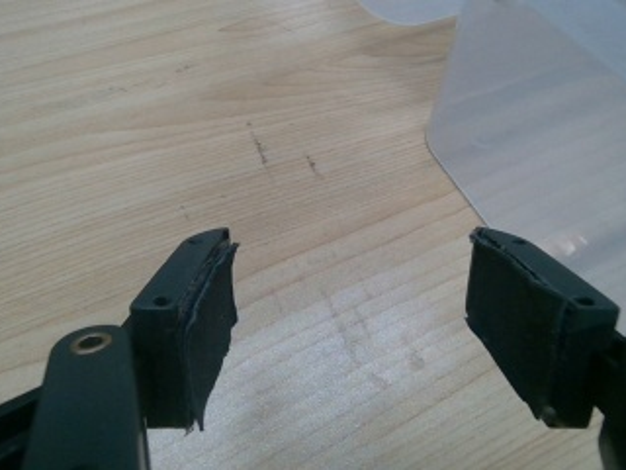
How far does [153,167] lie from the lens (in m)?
0.20

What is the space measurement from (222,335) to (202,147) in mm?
140

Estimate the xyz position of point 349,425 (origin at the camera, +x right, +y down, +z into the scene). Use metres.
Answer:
(0.012, 0.066, 0.146)

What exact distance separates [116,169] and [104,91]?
0.188ft

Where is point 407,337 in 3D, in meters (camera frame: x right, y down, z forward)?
(0.036, 0.039, 0.163)

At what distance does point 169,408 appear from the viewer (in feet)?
0.23

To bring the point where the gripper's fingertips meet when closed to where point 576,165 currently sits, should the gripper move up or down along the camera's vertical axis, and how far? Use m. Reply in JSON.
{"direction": "up", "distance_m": 0.029}

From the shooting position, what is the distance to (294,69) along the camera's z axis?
239 mm

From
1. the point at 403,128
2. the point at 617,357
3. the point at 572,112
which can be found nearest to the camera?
the point at 617,357

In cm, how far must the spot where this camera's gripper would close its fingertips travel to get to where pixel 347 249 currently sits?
6.9

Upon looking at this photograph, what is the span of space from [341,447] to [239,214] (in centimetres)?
10.2

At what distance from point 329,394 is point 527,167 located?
4.38 inches

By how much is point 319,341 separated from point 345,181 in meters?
0.08

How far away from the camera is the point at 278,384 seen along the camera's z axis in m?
0.15

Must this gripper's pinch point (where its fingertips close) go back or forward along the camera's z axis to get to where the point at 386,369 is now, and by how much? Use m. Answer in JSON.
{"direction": "forward", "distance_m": 0.044}

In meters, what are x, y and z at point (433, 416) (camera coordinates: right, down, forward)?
(0.042, 0.063, 0.149)

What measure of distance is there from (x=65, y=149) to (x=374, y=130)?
6.08 inches

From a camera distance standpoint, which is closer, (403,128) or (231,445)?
(231,445)

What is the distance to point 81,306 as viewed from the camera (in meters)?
0.17

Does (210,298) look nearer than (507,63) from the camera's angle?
Yes

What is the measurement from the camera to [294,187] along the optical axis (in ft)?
0.65

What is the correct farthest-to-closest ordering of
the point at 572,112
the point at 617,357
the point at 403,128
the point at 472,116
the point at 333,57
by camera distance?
the point at 333,57, the point at 403,128, the point at 472,116, the point at 572,112, the point at 617,357

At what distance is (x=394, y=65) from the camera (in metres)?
0.24

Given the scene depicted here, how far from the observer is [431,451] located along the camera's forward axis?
14.3 centimetres

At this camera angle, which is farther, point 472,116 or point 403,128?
point 403,128

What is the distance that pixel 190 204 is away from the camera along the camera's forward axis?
19.2cm

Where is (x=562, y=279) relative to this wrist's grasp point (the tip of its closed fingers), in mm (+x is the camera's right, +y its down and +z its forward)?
(36, 2, -37)
